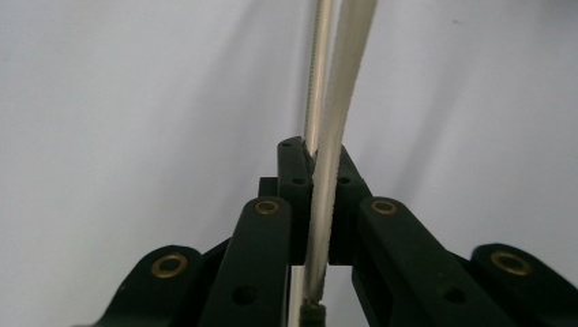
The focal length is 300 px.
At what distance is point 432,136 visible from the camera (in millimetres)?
159

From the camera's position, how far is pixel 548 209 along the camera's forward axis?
0.150m

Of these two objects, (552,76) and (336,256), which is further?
(552,76)

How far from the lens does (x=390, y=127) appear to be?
0.527 ft

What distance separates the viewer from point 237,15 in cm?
17.8

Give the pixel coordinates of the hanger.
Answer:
[327,169]

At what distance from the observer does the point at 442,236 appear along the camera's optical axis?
0.148 metres

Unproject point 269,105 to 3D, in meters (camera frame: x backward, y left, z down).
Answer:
(-0.165, 0.010, -0.032)

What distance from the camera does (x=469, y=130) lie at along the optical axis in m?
0.159

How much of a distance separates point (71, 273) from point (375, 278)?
0.154 meters

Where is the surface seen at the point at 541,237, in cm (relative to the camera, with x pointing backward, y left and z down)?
(-14.7, -12.7, 3.8)

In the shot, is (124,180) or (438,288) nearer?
(438,288)

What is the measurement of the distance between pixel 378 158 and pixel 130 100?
0.142 metres

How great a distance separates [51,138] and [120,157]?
0.043 m

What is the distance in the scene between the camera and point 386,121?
16.1 centimetres

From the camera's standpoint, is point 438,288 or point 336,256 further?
point 336,256

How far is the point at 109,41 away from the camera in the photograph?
0.176 meters

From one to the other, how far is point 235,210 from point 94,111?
3.93 inches
